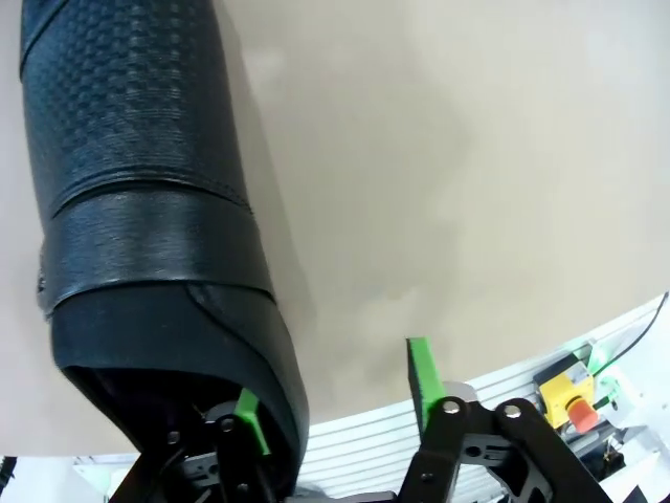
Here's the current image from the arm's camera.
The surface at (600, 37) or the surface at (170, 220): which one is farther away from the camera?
Farther: the surface at (600, 37)

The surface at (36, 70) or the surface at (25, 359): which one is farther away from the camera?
Farther: the surface at (25, 359)

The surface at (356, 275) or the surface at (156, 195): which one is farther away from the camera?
Farther: the surface at (356, 275)

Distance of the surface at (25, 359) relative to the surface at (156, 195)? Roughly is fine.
Somewhere around 21 cm.

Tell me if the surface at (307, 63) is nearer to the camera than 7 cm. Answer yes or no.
No.

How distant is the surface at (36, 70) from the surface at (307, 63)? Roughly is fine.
Approximately 11 cm.

